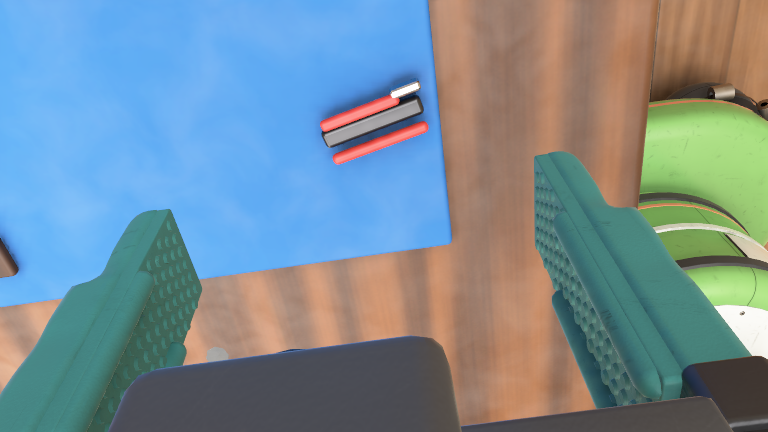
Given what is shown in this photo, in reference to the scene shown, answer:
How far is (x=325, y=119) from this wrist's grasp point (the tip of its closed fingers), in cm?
18.8

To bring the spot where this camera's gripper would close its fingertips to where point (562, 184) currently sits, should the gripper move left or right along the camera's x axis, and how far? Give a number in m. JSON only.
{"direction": "right", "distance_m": 0.048}

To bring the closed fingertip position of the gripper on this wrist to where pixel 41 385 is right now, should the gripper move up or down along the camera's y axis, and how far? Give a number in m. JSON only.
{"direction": "down", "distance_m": 0.027}

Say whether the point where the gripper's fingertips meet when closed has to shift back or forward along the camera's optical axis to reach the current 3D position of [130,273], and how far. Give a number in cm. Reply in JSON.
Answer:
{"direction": "back", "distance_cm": 2.9}

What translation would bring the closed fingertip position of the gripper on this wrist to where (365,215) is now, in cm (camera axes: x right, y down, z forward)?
(-0.5, -0.3, 22.2)

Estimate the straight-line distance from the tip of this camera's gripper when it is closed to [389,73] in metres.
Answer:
0.19

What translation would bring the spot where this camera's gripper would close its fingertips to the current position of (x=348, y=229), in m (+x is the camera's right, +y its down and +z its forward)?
(-0.017, 0.006, 0.228)

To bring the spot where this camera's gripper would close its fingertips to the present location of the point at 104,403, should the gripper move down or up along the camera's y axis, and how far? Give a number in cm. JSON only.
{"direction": "down", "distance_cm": 3.3}

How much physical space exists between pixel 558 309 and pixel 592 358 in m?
0.02

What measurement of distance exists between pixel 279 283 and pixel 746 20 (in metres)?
1.04

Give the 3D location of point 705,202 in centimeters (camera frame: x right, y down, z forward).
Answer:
(49.0, -2.1, 89.0)

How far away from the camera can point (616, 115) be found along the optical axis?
35.8 centimetres

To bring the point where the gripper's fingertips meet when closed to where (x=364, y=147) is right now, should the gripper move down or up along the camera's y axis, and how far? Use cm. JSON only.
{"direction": "up", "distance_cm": 4.3}

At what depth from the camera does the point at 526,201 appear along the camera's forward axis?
38.9 cm

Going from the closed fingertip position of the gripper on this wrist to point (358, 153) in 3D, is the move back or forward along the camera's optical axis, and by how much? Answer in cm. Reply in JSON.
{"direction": "forward", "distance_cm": 18.5}

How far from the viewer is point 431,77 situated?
0.33 metres

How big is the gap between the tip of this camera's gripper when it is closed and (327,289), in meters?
0.27

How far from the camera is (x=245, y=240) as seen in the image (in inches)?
15.26

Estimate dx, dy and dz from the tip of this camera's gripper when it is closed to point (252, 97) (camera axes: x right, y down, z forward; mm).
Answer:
(-69, -71, 177)

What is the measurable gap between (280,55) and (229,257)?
145 mm
